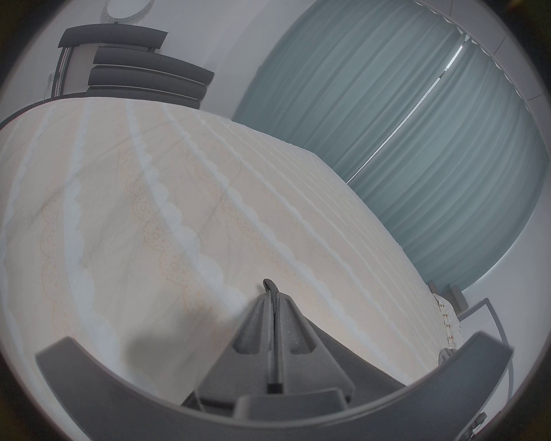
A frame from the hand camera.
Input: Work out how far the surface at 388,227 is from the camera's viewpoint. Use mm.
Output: 1108 mm.
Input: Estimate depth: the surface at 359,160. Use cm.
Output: 111.1 cm.
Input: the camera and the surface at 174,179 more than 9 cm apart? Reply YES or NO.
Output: YES.
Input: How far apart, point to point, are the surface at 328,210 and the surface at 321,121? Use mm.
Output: 1280 mm.
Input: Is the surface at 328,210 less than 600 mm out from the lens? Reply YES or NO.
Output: YES.
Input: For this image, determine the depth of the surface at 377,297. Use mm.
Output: 205 mm.
